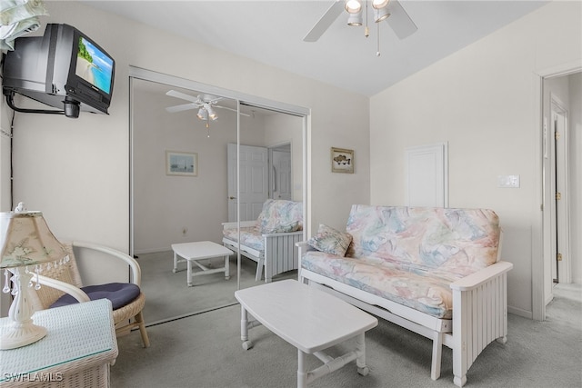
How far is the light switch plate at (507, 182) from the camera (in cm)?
266.8
